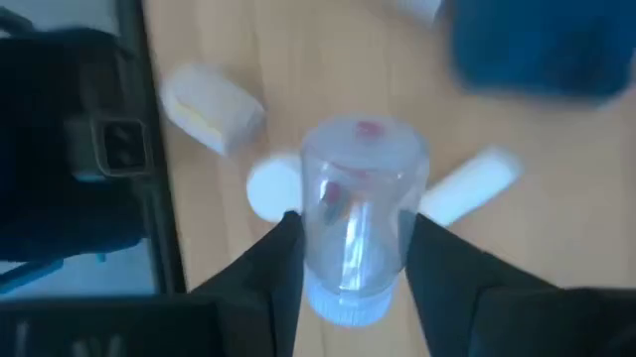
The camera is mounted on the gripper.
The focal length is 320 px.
<question>Please tell me whether pixel [540, 139] or pixel [366, 174] is farther from the camera.</question>
<answer>Pixel [540, 139]</answer>
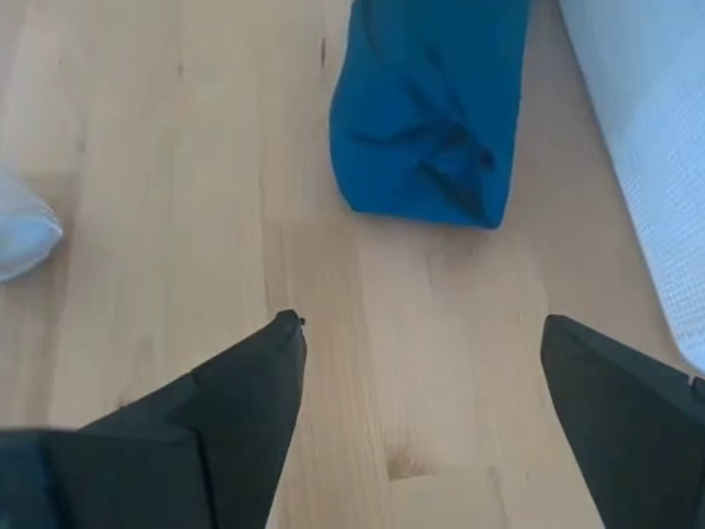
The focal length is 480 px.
<question>Please tell me whether pixel [410, 94] or pixel [246, 240] is farther from the camera.</question>
<answer>Pixel [246, 240]</answer>
